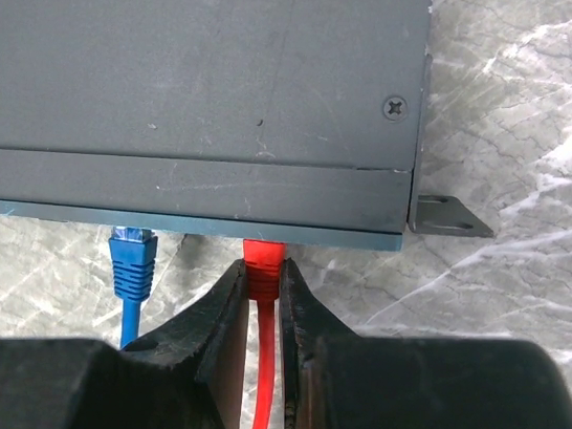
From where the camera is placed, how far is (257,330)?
165 mm

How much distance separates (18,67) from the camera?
129 mm

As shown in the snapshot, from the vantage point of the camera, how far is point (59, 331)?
185 mm

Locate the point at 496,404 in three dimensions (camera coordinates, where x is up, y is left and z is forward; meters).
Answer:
(-0.014, -0.016, 0.031)

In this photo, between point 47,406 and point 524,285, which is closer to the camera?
point 47,406

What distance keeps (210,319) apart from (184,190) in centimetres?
4.8

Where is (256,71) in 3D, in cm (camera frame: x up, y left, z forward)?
(4.0, 0.8, 11.6)

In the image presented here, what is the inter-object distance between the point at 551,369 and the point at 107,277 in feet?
0.561

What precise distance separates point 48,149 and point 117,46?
0.041 m

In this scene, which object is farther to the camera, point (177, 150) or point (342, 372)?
point (177, 150)

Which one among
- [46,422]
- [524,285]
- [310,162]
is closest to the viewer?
[46,422]

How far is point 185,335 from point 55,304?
134 mm

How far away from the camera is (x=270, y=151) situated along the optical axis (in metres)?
0.118

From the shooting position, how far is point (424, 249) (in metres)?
0.146

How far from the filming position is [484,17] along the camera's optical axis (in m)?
0.125

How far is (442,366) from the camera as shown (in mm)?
33

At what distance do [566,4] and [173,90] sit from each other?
118 mm

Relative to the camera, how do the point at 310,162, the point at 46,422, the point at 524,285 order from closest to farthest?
the point at 46,422
the point at 310,162
the point at 524,285

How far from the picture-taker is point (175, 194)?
0.407 feet

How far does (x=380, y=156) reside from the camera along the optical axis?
0.114 m

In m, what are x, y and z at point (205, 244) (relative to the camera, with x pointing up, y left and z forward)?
(-0.012, 0.031, 0.161)

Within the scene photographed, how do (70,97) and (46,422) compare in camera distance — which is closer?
(46,422)

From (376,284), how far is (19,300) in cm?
16.0
